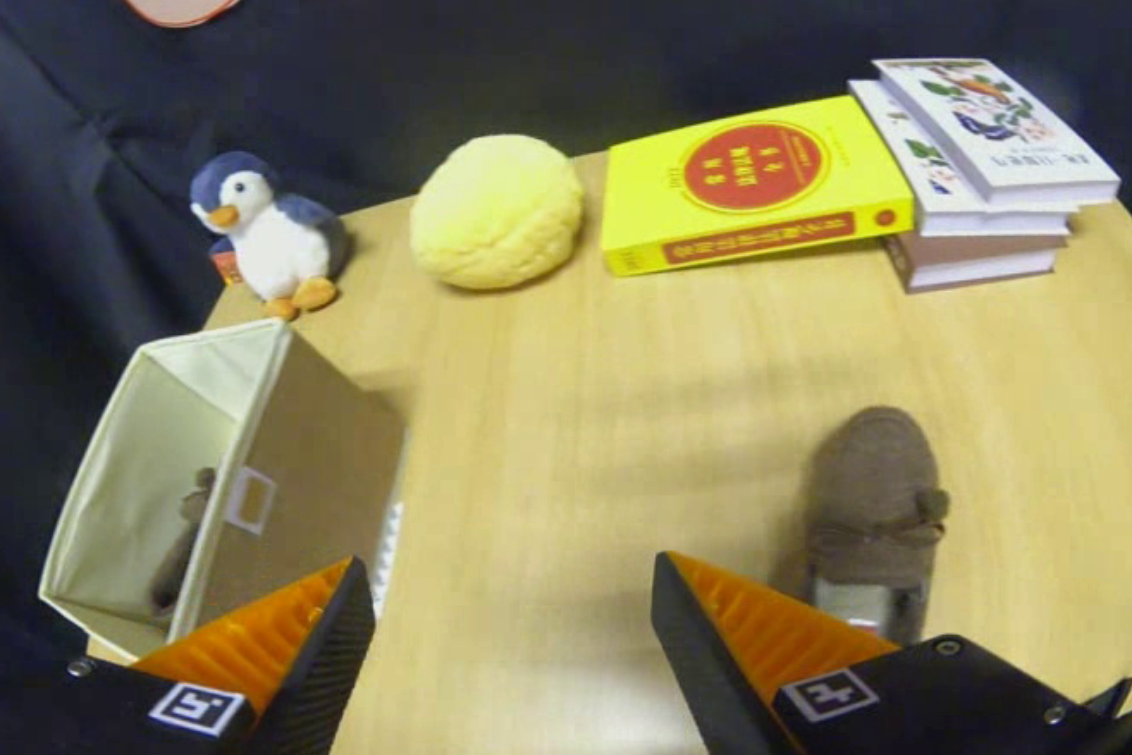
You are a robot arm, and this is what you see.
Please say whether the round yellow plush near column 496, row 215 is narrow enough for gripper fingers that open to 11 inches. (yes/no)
Yes
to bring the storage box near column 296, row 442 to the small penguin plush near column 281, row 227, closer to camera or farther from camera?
Farther
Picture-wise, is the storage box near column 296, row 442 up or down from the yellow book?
Down
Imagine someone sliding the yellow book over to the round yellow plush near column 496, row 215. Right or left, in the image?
Left
